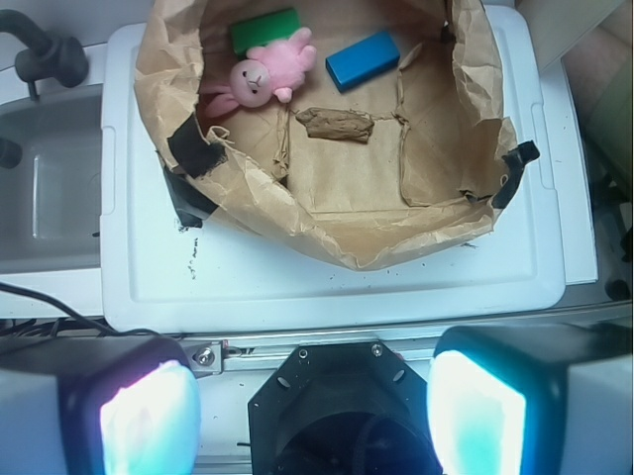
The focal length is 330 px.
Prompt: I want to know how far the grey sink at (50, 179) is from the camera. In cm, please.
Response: 31.7 centimetres

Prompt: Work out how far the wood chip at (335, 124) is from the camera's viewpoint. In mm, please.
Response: 286 millimetres

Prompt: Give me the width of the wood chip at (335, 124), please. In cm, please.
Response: 2.8 centimetres

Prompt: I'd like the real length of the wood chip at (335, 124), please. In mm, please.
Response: 67 millimetres

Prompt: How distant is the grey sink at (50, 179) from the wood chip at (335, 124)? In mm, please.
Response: 291 millimetres

